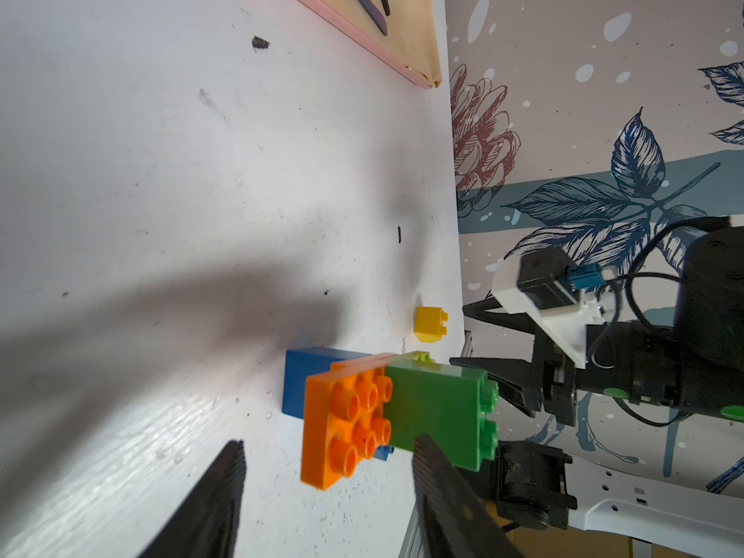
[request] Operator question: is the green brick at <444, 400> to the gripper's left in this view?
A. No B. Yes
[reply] A
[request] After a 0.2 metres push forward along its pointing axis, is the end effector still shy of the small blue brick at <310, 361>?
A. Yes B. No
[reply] B
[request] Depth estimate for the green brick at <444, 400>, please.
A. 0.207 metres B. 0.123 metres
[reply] B
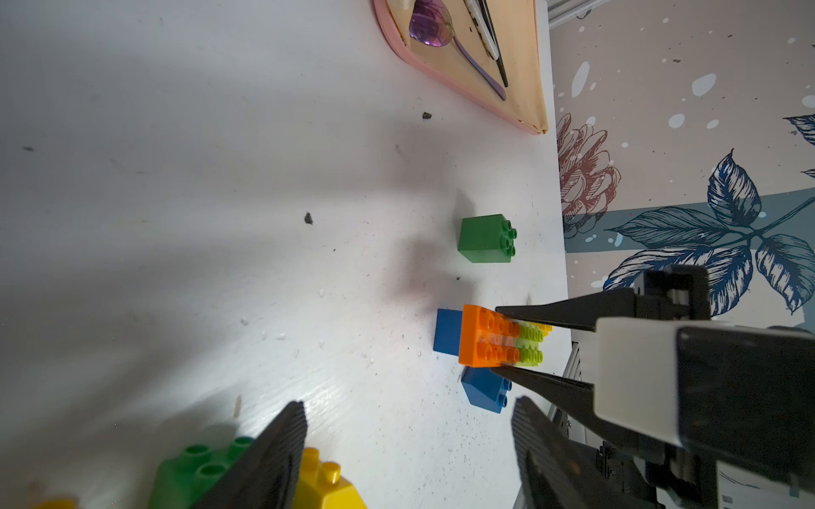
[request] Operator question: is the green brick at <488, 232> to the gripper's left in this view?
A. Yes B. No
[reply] B
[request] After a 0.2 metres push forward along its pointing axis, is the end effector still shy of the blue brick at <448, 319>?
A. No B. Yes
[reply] A
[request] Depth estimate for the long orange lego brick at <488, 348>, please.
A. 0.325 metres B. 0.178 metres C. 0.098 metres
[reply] B
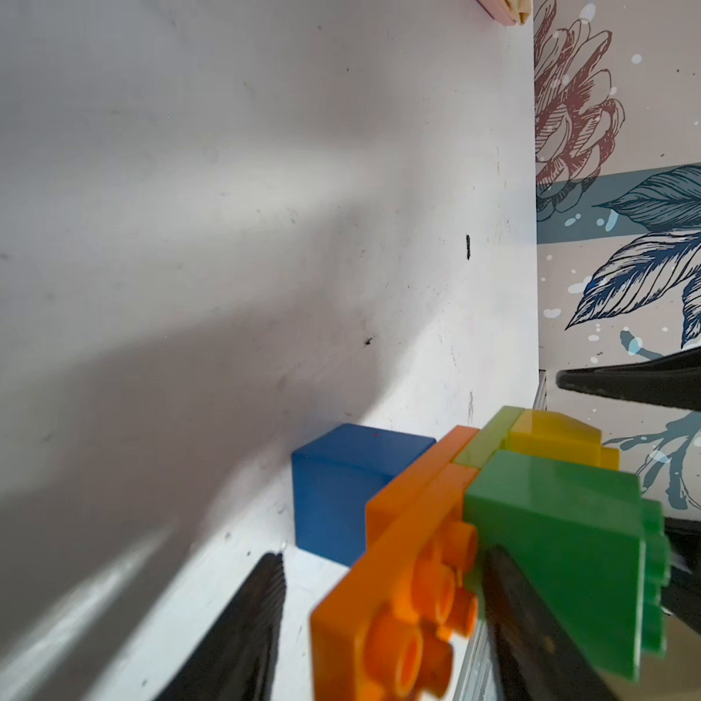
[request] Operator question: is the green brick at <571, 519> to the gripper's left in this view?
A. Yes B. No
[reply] B
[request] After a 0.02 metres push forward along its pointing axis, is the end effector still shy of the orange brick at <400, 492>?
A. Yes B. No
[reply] B
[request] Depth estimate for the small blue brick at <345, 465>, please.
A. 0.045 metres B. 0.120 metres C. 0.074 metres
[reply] B
